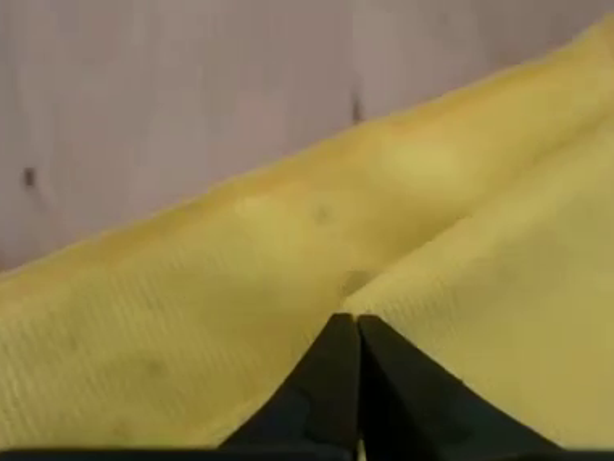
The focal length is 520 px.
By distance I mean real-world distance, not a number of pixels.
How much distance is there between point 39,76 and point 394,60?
3.94 inches

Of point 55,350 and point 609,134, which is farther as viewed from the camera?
point 609,134

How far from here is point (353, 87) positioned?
0.517 feet

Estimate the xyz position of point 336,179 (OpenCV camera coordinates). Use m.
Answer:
(0.008, -0.014, 0.144)

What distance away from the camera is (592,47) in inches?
7.09

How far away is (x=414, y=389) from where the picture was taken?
70 mm

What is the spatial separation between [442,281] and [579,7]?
4.96 inches

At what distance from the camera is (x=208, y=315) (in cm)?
12.6

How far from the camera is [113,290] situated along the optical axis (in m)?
0.122

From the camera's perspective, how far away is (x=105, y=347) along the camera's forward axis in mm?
118

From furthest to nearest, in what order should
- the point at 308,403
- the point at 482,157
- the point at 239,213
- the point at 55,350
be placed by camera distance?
the point at 482,157, the point at 239,213, the point at 55,350, the point at 308,403

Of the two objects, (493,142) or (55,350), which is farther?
(493,142)

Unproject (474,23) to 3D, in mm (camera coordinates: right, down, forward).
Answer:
(56, -69, 176)

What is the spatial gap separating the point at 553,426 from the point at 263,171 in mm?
103

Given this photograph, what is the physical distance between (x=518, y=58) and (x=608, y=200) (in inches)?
2.23

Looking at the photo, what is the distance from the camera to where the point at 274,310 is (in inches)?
5.13

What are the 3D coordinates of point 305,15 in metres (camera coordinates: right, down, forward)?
(0.000, -0.065, 0.160)

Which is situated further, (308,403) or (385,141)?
(385,141)

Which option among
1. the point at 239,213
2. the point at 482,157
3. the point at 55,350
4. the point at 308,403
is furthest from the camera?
the point at 482,157

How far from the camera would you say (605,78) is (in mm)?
174

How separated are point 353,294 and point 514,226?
50 millimetres

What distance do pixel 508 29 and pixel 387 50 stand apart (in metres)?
0.047

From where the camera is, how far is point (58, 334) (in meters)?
0.115
